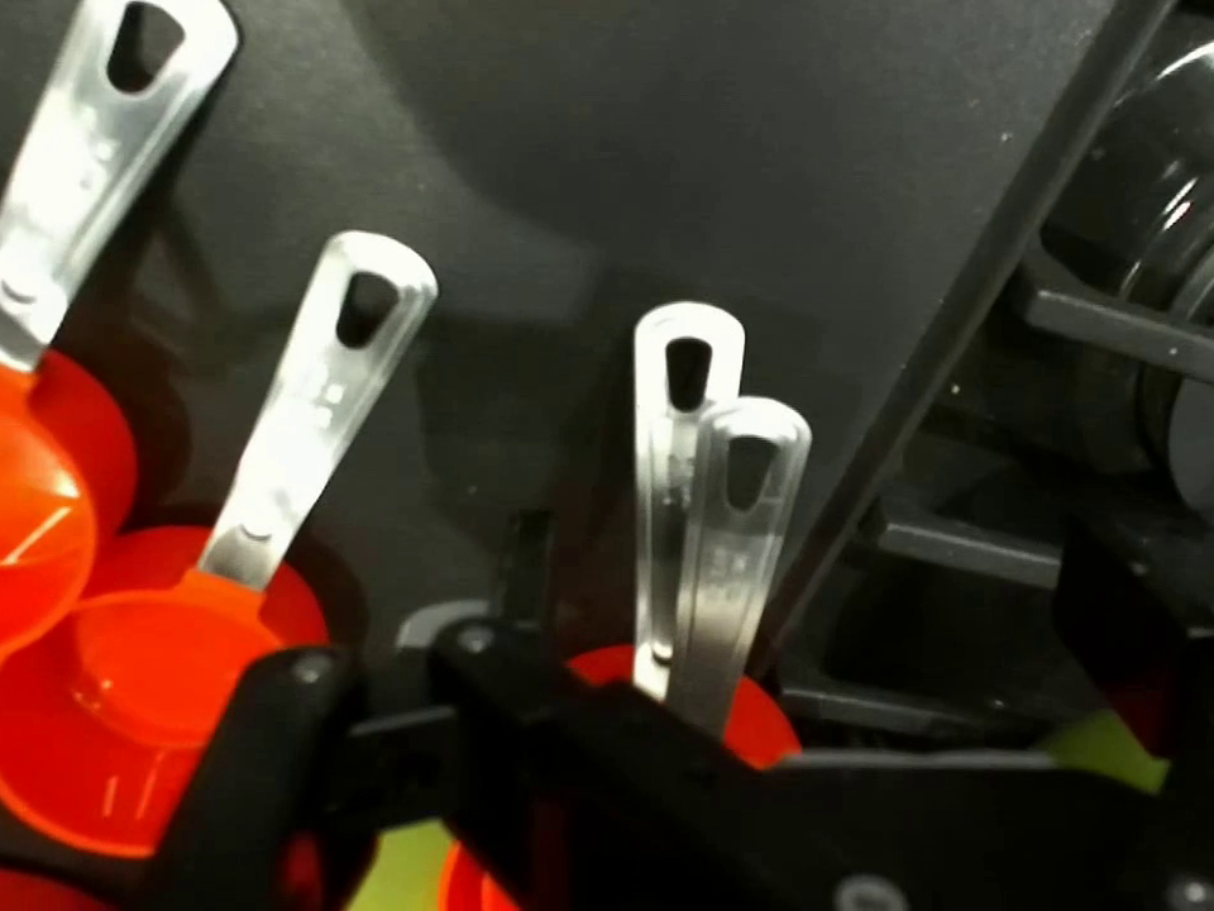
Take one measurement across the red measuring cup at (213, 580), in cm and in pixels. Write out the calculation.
Real span ≈ 12.6 cm
Edges: (23, 818), (423, 320)
Apparent span = √((423 − 23)² + (818 − 320)²) = 639 px
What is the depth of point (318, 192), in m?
0.163
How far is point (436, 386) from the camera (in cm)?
18.6
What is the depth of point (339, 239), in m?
0.167
